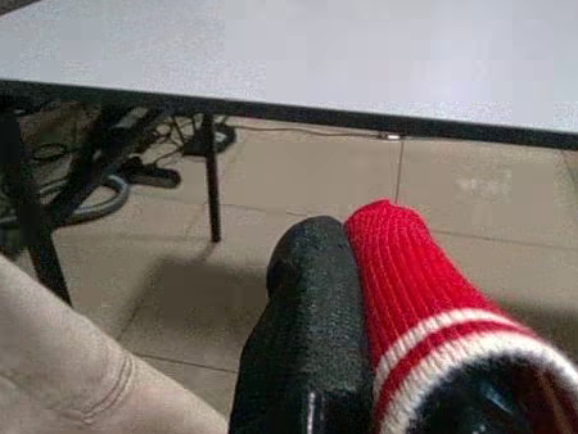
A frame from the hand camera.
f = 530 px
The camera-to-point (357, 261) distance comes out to 7.7cm.
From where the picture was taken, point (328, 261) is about 7.2cm away.
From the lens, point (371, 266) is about 7.2cm away.
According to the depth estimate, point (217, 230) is 127.0cm from the camera.
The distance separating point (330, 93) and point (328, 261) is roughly 36.3cm.
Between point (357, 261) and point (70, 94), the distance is 42.3cm.
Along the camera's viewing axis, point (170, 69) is 45.8cm out.
